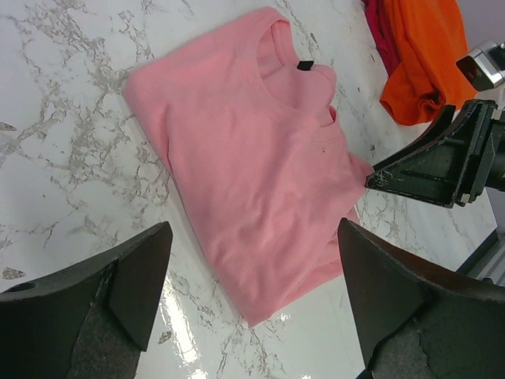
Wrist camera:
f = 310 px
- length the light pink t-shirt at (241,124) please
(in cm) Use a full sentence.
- Measured along its longest side, the light pink t-shirt at (241,124) is about 26.5 cm.
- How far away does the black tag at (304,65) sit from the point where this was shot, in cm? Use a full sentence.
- The black tag at (304,65) is at a depth of 32.2 cm.
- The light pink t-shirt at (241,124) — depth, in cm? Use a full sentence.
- In camera coordinates, the light pink t-shirt at (241,124) has a depth of 26.4 cm.
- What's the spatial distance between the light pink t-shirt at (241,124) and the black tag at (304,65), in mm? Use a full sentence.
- As the crow flies, the light pink t-shirt at (241,124) to the black tag at (304,65) is 113 mm.
